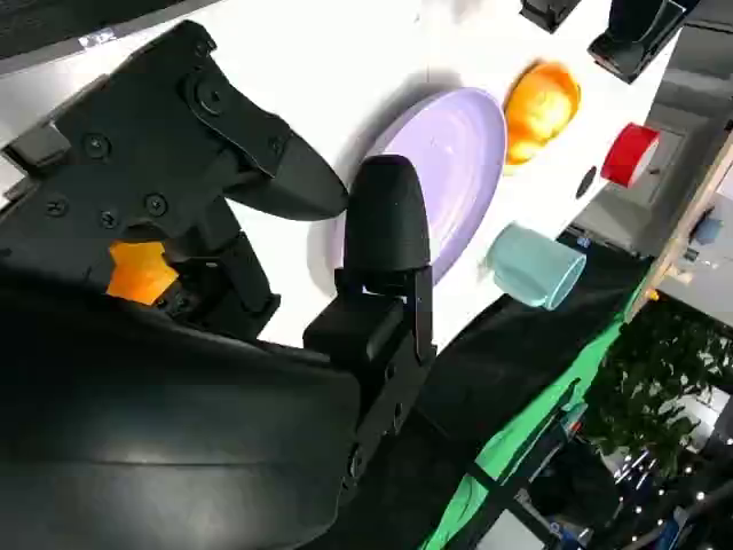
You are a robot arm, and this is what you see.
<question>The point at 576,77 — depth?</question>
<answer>~475 millimeters.</answer>
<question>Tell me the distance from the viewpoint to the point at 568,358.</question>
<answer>~986 millimeters.</answer>
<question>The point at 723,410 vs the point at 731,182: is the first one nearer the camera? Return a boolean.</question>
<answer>False</answer>
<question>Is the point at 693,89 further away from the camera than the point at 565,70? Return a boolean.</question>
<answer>True</answer>
